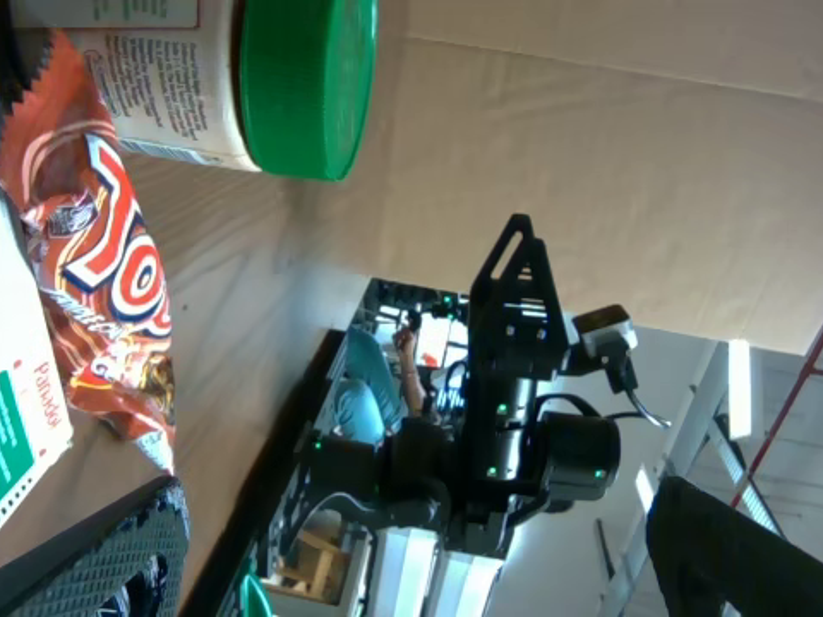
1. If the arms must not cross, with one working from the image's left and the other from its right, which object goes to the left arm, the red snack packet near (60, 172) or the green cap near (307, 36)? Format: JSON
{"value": "the red snack packet"}
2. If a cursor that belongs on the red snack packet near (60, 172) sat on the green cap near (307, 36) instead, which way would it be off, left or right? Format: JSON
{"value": "right"}
